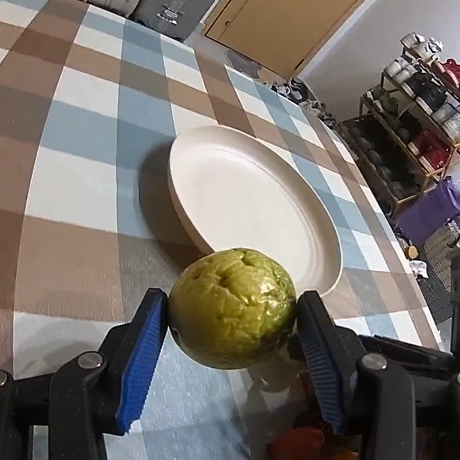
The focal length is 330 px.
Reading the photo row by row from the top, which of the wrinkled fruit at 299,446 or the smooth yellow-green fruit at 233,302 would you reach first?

the smooth yellow-green fruit

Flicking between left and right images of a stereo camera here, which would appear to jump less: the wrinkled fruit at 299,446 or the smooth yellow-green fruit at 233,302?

the wrinkled fruit

